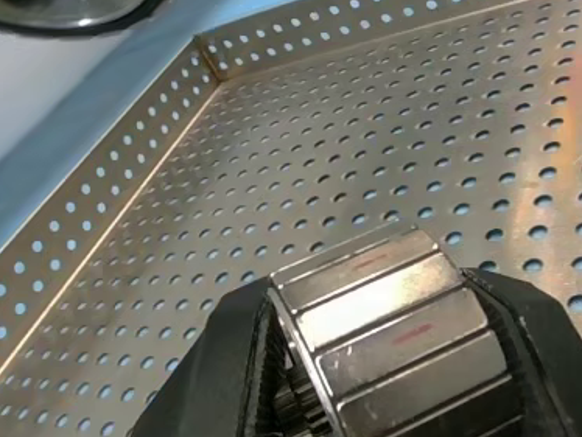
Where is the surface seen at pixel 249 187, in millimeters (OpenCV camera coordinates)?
(-21, -16, 322)

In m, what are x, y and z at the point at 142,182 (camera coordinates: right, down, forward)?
(-0.091, -0.022, 0.382)

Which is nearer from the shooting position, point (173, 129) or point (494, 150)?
point (494, 150)

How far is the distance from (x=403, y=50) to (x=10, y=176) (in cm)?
34.1

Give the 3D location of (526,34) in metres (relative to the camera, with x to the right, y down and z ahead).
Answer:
(0.121, -0.094, 0.308)

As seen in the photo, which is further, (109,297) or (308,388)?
(109,297)

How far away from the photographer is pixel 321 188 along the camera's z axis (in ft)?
0.953

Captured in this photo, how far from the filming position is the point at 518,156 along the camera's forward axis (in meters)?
0.245

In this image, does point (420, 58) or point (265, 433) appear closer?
point (265, 433)

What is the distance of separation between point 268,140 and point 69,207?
11.7 cm

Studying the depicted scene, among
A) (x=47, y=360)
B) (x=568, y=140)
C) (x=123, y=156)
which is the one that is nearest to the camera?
(x=568, y=140)

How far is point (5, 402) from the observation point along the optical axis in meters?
0.284

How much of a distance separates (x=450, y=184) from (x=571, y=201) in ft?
0.164

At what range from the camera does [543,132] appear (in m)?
0.248

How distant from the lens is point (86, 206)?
35.4 centimetres

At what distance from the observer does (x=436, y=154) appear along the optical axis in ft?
0.885

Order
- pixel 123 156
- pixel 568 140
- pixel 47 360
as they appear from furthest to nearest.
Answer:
pixel 123 156 → pixel 47 360 → pixel 568 140

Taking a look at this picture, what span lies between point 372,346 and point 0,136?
54.3 centimetres

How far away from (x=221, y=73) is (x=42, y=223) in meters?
0.179

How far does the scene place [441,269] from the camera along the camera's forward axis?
8.4cm

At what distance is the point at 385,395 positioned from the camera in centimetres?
7.3

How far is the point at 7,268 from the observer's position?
31.8 centimetres

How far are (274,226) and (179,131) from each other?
15.2 cm
